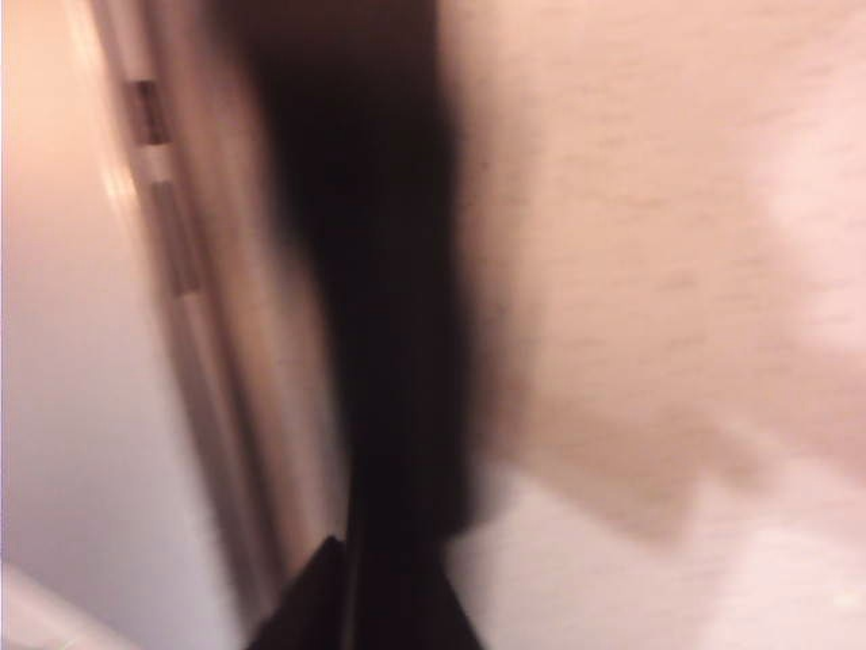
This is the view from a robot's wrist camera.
Robot, how far up or down in your own frame do you need to shift to line up with the phone near (386, 298)? Report lengths in mm. No need to be exact.
26 mm up
Going 60 mm along the direction the fingers point: short of the phone near (386, 298) still? Answer yes or no.
no
